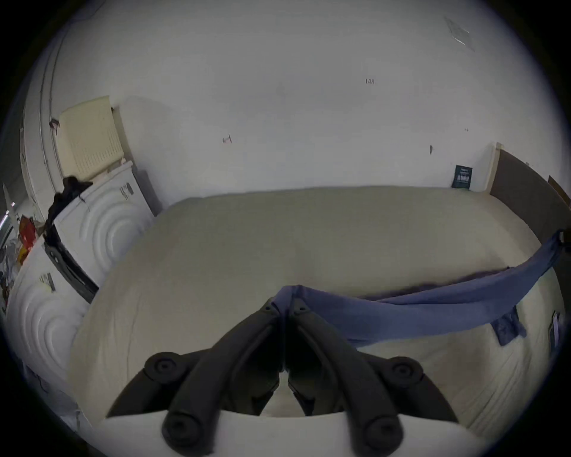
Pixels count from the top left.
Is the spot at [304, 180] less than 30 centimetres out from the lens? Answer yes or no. No.
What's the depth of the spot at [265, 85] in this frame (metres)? About 0.508 metres.
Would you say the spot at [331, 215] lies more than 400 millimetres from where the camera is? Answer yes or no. Yes.
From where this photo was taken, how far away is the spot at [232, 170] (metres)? About 0.757 metres.
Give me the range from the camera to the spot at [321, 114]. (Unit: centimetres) About 56.9 centimetres.
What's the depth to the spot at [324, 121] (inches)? About 23.0 inches.
